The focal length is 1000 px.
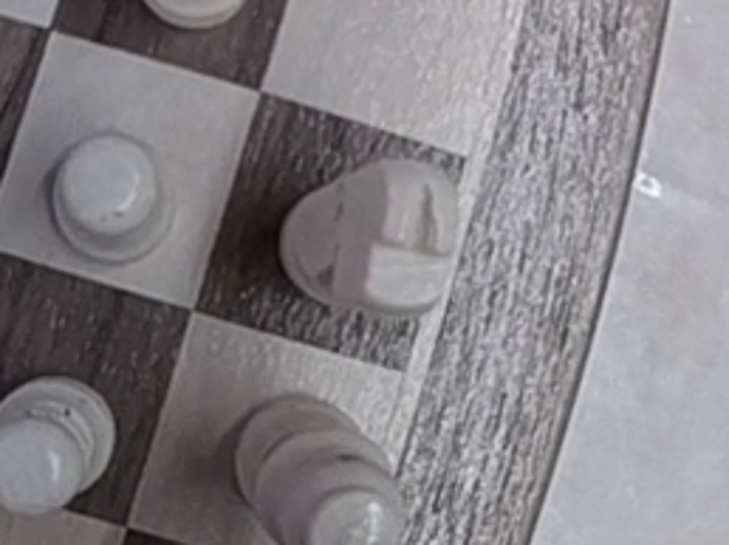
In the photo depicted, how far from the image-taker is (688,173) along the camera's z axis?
0.172 metres

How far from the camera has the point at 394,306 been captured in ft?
0.326

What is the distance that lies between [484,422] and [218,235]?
1.76 inches

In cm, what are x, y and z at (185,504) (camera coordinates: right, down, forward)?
(-2.3, 3.1, 13.0)

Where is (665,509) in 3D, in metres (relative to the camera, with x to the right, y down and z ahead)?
(0.054, 0.042, 0.170)

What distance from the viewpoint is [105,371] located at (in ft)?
0.419

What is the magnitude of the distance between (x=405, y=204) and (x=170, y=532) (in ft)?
0.197

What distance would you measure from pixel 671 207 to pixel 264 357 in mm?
81

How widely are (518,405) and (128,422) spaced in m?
0.054

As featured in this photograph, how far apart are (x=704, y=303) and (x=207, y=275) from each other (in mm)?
92

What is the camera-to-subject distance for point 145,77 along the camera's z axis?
129 millimetres

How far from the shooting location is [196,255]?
0.130 m

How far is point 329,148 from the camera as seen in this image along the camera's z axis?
13.4 cm

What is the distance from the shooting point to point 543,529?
0.165m

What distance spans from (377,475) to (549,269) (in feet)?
0.180

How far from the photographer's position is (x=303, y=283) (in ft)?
0.420

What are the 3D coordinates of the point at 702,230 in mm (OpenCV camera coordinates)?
(60, -7, 172)

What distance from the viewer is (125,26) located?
0.128 meters
